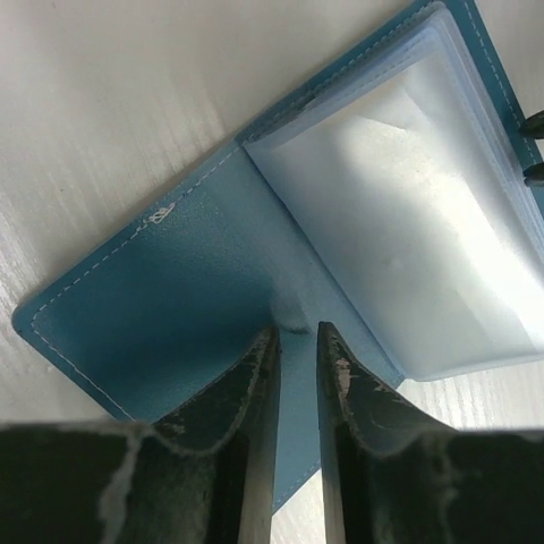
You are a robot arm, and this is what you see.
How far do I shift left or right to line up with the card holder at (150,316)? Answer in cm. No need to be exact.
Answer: 4 cm left, approximately.
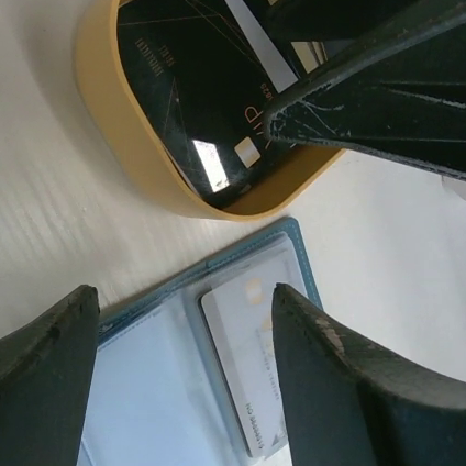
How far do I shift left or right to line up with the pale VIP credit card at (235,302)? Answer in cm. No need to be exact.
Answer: 2 cm right, approximately.
